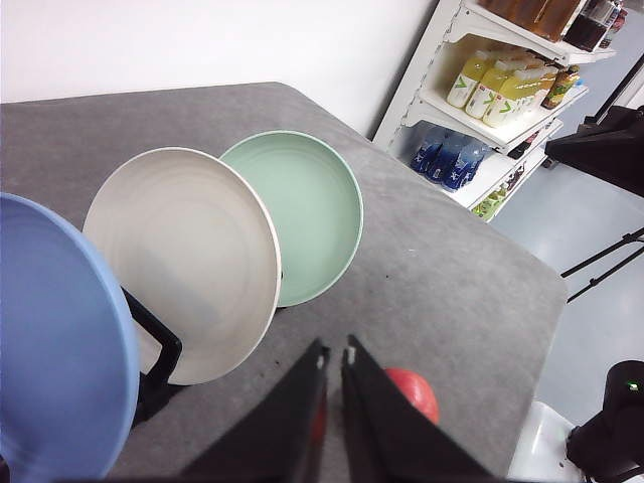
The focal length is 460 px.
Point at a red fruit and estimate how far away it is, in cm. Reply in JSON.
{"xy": [413, 384], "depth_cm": 44.5}
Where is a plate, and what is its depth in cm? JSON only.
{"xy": [179, 226], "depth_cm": 42.7}
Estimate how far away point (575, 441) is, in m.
0.553
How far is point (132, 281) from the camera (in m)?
0.438
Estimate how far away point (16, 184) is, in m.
0.538
